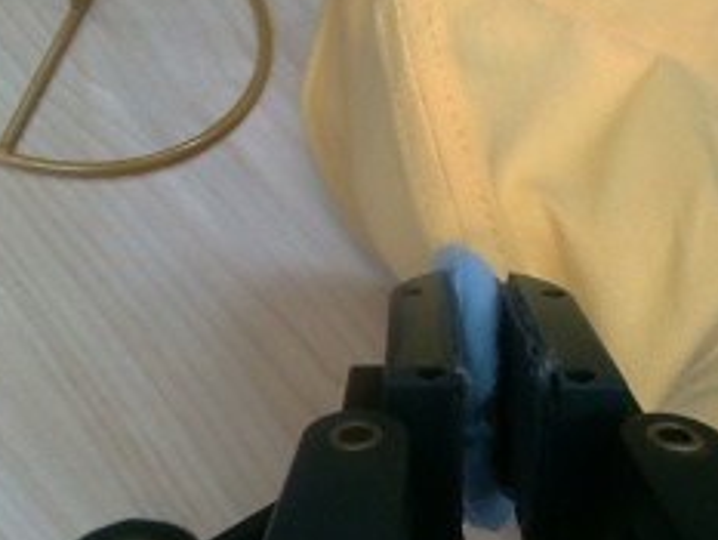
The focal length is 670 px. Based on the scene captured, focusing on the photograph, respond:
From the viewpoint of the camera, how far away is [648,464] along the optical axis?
0.208ft

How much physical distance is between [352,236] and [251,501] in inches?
4.56

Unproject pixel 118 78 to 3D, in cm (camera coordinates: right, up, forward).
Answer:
(-9.9, 7.9, 29.0)

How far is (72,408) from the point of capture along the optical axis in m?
0.233

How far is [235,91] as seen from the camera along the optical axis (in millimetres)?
304

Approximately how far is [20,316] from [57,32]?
124mm

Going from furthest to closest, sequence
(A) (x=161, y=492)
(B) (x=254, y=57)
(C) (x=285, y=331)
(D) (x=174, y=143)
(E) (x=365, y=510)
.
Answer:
1. (B) (x=254, y=57)
2. (D) (x=174, y=143)
3. (C) (x=285, y=331)
4. (A) (x=161, y=492)
5. (E) (x=365, y=510)

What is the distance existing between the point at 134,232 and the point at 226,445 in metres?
0.089

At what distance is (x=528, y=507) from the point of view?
80 mm

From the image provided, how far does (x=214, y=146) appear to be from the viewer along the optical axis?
0.950ft

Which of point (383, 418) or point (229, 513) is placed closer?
point (383, 418)

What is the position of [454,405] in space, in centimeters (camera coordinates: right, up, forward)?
(1.1, -1.6, 7.8)

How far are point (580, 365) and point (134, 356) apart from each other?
0.654 feet

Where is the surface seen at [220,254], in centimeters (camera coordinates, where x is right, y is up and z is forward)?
(-5.4, 0.6, 27.0)

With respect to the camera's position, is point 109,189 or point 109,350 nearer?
point 109,350

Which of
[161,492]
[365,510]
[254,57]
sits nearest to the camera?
[365,510]

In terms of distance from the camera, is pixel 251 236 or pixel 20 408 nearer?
pixel 20 408

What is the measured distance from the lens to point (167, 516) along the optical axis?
0.226 metres

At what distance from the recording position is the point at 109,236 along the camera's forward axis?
10.30 inches

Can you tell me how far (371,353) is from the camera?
0.883 ft

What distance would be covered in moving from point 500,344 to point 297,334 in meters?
0.173

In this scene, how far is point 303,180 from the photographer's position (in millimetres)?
295

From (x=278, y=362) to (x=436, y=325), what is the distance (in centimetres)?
17.4
